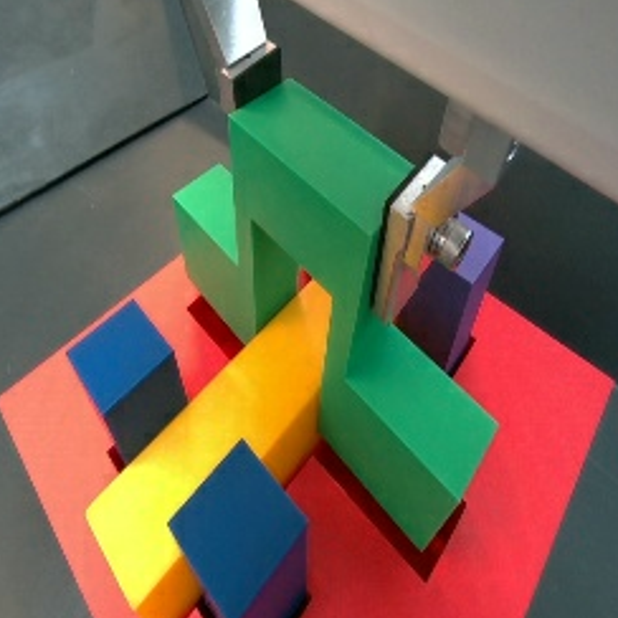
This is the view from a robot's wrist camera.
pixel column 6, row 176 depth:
36cm.
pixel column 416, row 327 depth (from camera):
20cm.
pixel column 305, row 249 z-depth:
13cm.
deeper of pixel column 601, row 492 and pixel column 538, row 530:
Pixel column 601, row 492.
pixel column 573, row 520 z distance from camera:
23cm.
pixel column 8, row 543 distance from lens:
21cm.
